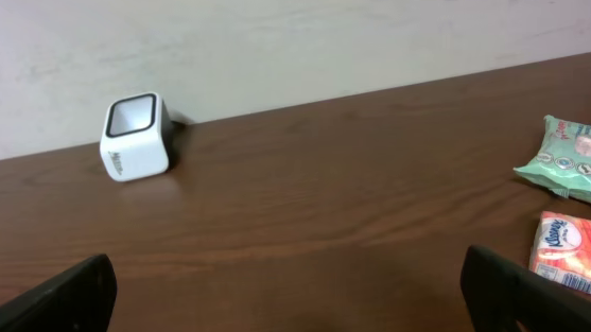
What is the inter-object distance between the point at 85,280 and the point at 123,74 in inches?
22.43

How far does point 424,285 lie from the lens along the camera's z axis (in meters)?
0.28

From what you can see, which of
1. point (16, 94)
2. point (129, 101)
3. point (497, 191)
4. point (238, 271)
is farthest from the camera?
point (16, 94)

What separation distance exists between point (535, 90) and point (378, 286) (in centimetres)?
43.2

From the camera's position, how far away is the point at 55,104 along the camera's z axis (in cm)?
58.3

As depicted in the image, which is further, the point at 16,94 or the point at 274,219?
the point at 16,94

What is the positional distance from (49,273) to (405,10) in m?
0.60

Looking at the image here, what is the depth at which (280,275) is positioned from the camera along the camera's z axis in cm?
30.9

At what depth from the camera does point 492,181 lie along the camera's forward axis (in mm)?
368

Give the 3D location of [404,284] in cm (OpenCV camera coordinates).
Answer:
(8.8, 9.5, 28.2)

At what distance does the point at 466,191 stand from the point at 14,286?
0.48 meters

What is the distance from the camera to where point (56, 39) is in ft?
1.72

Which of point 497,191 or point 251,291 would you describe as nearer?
point 251,291

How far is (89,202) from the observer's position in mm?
459

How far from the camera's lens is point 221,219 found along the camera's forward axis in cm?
38.7

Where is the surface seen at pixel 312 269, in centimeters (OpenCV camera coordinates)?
(1.5, 9.2, 30.8)

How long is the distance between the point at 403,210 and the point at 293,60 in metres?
0.33

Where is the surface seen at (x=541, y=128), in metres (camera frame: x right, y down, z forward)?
(0.305, -0.046, 0.435)

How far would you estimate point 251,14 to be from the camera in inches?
20.78

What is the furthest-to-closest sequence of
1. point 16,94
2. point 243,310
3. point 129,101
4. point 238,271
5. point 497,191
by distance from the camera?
1. point 16,94
2. point 129,101
3. point 497,191
4. point 238,271
5. point 243,310

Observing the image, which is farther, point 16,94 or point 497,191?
point 16,94

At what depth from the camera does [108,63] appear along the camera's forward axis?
1.807 ft

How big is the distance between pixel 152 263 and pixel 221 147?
22.4 cm
